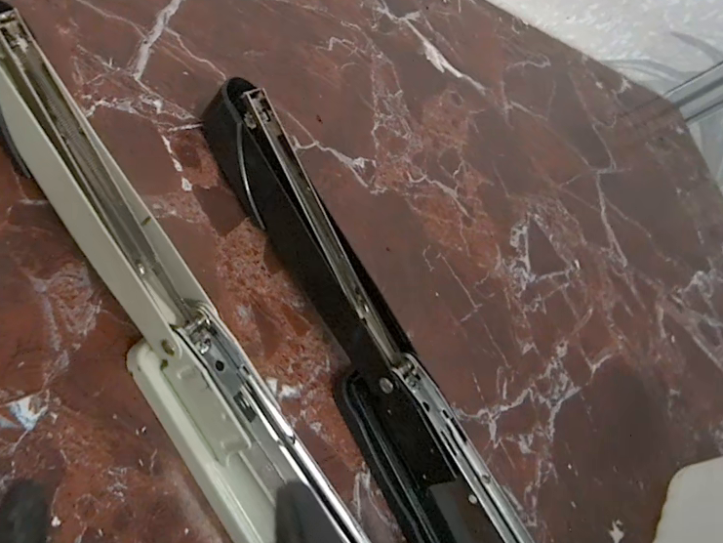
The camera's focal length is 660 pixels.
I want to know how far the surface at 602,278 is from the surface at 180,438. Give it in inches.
Best guess: 15.0 inches.
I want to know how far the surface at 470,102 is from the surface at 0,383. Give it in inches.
Best guess: 15.8 inches.
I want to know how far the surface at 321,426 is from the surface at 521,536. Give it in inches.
Best guess: 3.5 inches.
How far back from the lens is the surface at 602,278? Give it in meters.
Estimated at 0.545 meters.
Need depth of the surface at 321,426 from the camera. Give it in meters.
0.306 meters from the camera.
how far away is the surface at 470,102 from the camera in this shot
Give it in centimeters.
Approximately 51.9 centimeters.
